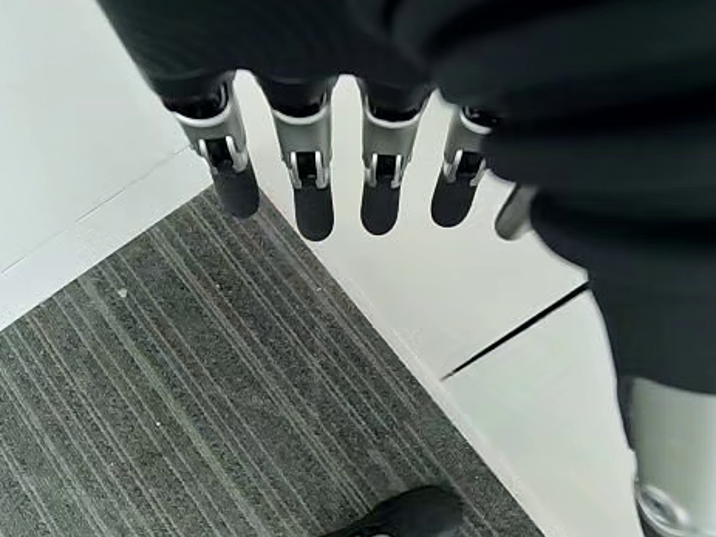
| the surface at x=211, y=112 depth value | 5.1 in |
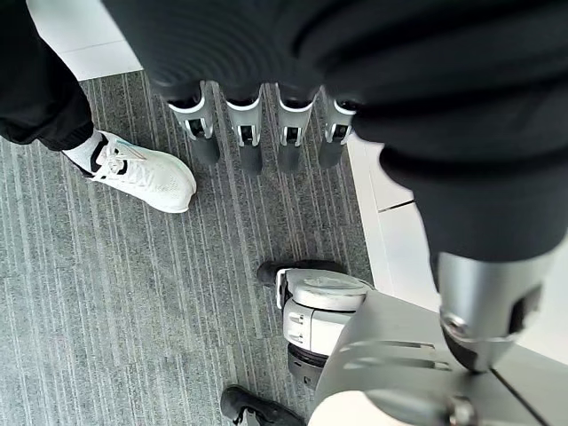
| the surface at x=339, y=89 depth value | 2.5 in |
